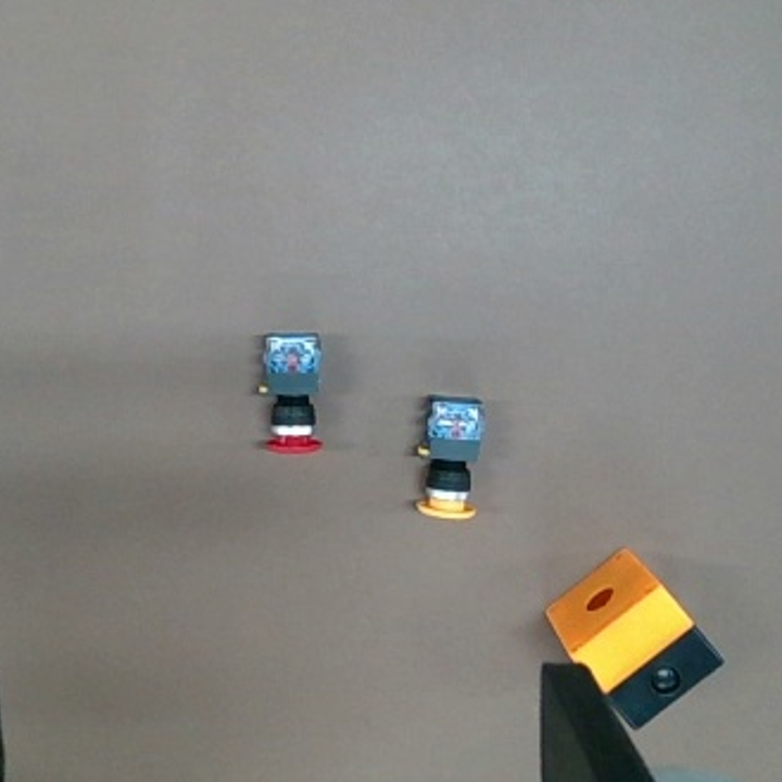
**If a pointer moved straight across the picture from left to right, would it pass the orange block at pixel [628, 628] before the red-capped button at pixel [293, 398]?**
no

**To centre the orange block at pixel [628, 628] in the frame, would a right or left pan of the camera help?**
right

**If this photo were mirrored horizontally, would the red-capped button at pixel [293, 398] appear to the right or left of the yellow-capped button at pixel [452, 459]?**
right

